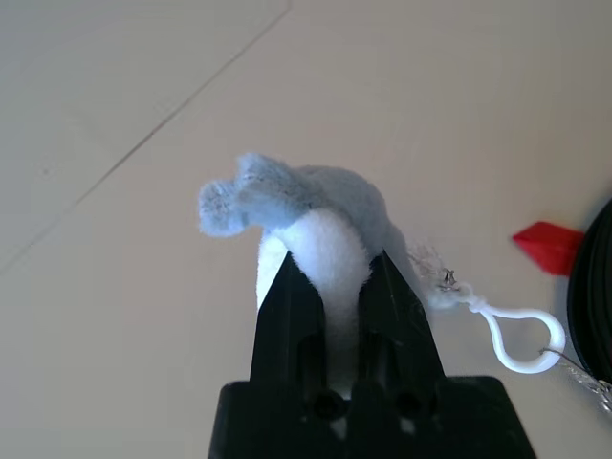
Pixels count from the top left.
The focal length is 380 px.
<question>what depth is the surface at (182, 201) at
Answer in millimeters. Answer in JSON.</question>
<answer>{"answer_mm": 263}</answer>
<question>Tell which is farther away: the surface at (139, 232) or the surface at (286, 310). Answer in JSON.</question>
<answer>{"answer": "surface at (139, 232)"}</answer>
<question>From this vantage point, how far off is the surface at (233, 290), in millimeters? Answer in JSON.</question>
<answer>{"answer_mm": 220}</answer>
